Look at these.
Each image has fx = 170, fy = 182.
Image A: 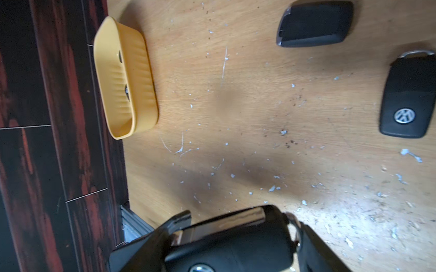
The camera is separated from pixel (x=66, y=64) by 53.8 centimetres.
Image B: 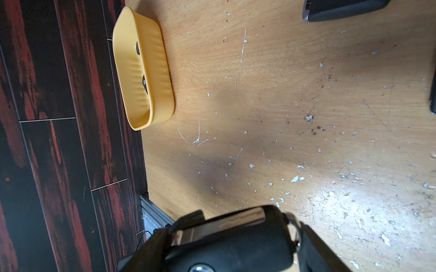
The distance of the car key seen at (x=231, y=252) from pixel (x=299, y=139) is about 18.3 centimetres.
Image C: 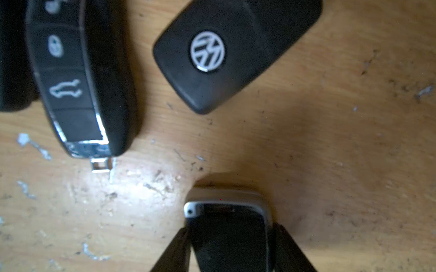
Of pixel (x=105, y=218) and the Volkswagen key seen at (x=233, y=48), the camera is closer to the Volkswagen key seen at (x=233, y=48).
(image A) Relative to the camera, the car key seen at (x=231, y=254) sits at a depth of 7.7 centimetres.
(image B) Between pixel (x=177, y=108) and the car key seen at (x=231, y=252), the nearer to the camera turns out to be the car key seen at (x=231, y=252).
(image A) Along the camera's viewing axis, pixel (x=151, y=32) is 40.3 centimetres out.
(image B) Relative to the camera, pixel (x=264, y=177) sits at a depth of 27.0 centimetres.
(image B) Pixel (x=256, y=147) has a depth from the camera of 27.3 centimetres.
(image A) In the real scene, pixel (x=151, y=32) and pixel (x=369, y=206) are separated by 48.4 centimetres, point to point.
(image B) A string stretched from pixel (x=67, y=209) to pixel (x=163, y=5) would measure 61.5 centimetres.
